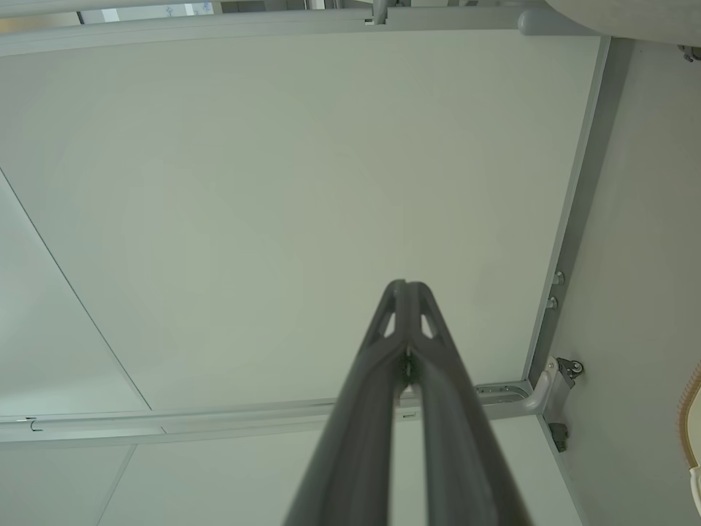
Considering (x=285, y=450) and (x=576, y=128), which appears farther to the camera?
(x=285, y=450)

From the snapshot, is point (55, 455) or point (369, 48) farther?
point (55, 455)

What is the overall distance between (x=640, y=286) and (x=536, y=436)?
0.508m

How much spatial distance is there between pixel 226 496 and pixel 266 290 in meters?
0.524

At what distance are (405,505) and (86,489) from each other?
833mm

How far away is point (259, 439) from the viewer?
103.7 centimetres

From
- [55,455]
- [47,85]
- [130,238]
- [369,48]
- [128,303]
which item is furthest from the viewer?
[55,455]

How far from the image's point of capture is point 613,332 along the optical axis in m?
0.709

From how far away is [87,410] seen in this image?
116.7 centimetres

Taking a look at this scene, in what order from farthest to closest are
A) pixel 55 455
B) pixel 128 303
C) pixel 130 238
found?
pixel 55 455 → pixel 128 303 → pixel 130 238

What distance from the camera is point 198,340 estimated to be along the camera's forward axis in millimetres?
1001

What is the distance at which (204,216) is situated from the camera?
806 mm

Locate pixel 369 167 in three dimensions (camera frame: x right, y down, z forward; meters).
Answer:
(0.040, -0.194, 0.732)

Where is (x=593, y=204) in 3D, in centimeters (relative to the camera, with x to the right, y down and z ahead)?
(55.2, -13.4, 75.1)

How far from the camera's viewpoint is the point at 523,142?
68.4 cm

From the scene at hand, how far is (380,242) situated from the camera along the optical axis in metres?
0.824

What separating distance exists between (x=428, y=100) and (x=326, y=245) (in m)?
0.375

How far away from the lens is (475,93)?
645 millimetres

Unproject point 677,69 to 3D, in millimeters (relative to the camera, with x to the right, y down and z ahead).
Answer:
(519, -310, 495)

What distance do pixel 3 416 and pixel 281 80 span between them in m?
1.356

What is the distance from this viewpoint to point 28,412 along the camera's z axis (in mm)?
1180

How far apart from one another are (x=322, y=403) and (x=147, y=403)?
52.5 cm

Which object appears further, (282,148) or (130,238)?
(130,238)
